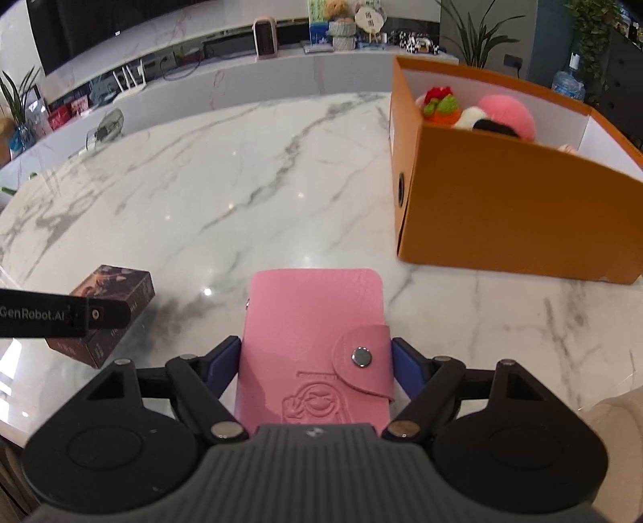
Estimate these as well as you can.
Input: How far into the scene is the red-green knitted toy at <440, 105>, counting from the camera? Give it in centimeters.
Output: Maybe 27 cm.
Input: Compare the depth of the white counter at <240, 84> and the pink snap-button card wallet at <316, 345>. Which is farther?
Output: The white counter is the more distant one.
Input: Tell me how far into the scene the marble table at <240, 181> sits, measured from the camera. Give it in centimeters.
Output: Maybe 32 cm.
Input: What distance separates the orange open box at <514, 217> from the camera? Give it in centimeters.
Output: Its depth is about 17 cm.
Input: How far off is the pink plush at <508, 112> from whoever took this picture? Give it in centimeters.
Output: Its depth is about 25 cm.
Input: I'm trying to figure out how much farther back pixel <461, 83> is than pixel <199, 310>. Any idea? Give it in centimeters.
Output: Roughly 5 cm.
